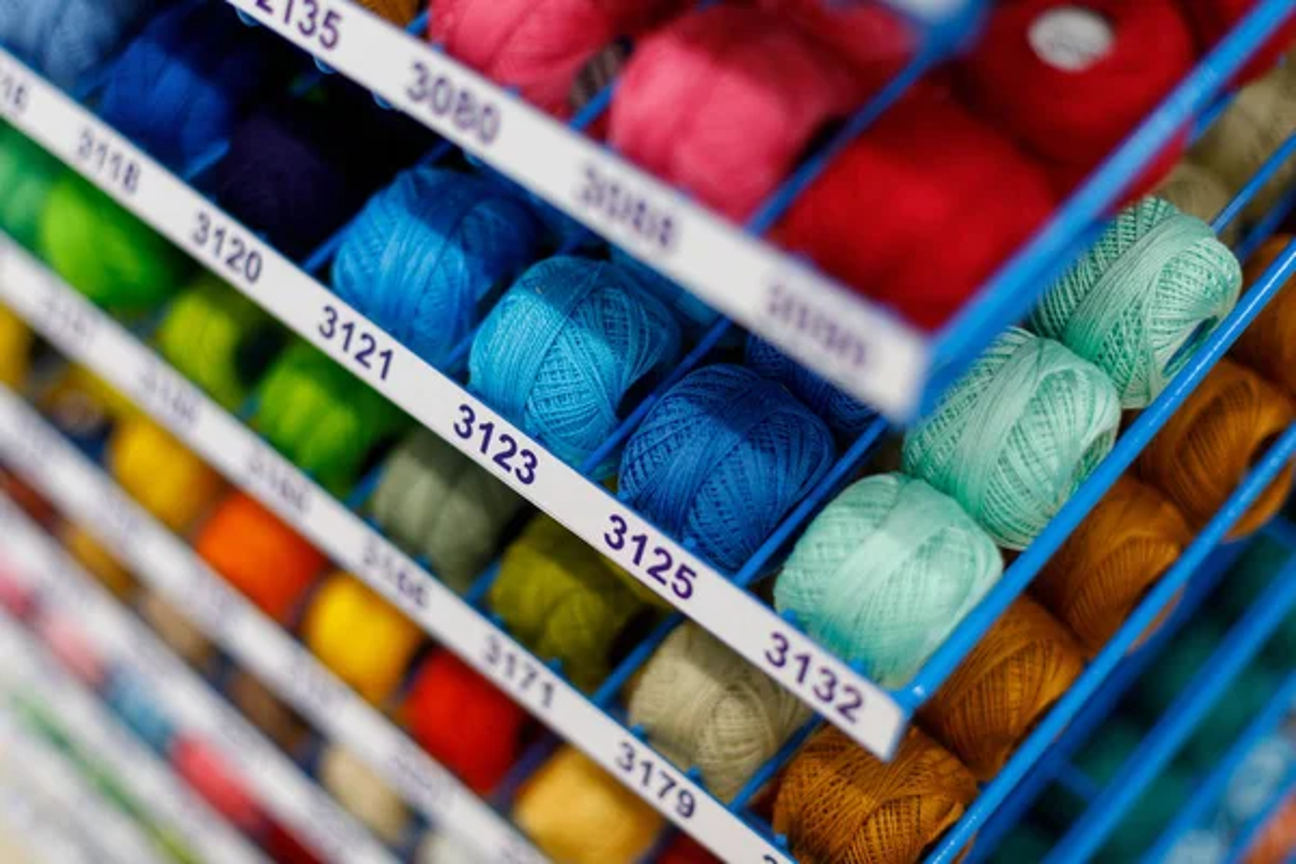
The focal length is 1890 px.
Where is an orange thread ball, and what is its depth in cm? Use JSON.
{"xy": [1003, 687], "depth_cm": 47.2}
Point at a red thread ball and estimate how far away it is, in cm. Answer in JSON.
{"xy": [919, 208], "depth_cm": 38.4}
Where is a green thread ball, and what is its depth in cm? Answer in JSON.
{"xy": [888, 575], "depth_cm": 41.8}
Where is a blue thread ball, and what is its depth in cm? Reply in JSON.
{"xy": [724, 461], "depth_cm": 43.9}
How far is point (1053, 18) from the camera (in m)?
0.395
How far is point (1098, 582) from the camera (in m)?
0.489
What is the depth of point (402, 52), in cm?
40.1
